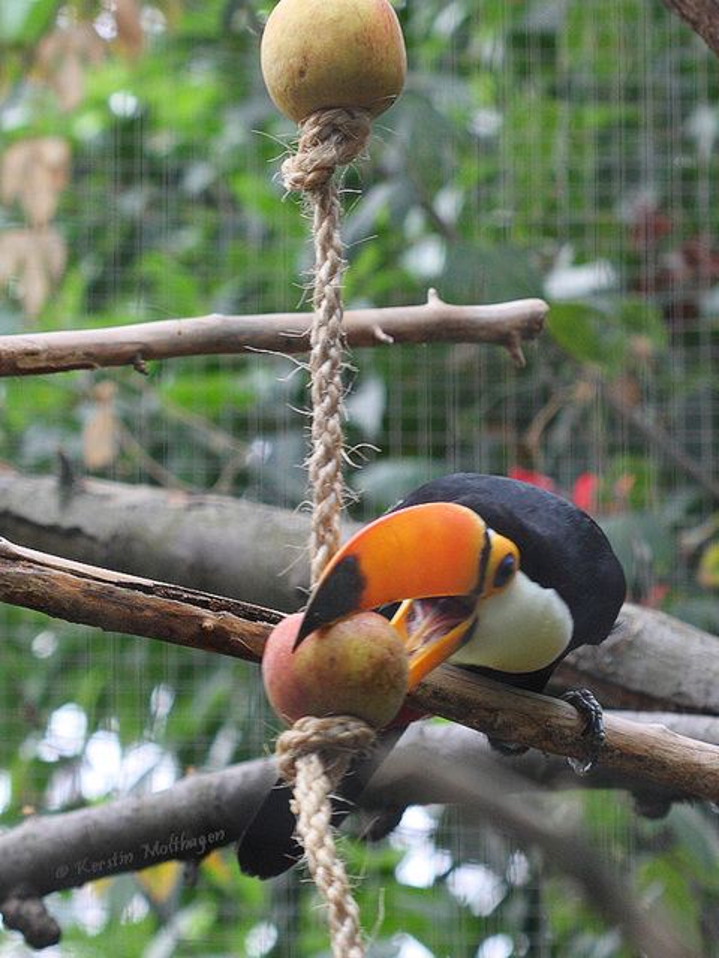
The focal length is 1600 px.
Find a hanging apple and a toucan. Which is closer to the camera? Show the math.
Hanging apple: at (337, 669), depth: about 76.3 cm
Toucan: at (463, 602), depth: about 91.8 cm
Comparison: 76.3 < 91.8
Closer: hanging apple
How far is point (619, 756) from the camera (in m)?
1.027
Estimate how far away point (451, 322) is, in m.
1.197
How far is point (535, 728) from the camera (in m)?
0.997
